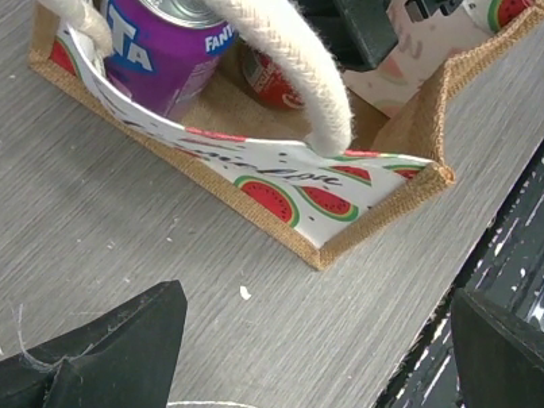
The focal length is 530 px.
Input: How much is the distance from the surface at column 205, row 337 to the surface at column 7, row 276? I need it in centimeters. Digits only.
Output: 11.5
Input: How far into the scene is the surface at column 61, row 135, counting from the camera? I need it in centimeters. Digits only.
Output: 32.9
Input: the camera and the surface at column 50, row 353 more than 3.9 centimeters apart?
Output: Yep
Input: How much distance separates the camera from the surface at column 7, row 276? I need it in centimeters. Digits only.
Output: 30.3
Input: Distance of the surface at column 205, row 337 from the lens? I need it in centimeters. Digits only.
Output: 32.4
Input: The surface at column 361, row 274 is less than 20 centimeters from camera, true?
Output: Nope
